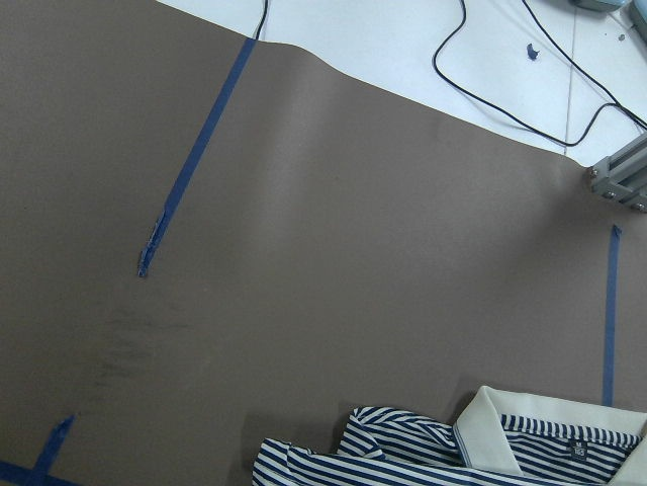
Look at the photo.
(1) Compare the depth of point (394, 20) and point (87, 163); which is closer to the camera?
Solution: Point (87, 163).
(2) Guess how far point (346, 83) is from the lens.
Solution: 46.1 cm.
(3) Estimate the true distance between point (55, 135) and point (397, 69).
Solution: 42.3 cm.
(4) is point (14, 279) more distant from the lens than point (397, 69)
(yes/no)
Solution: No.
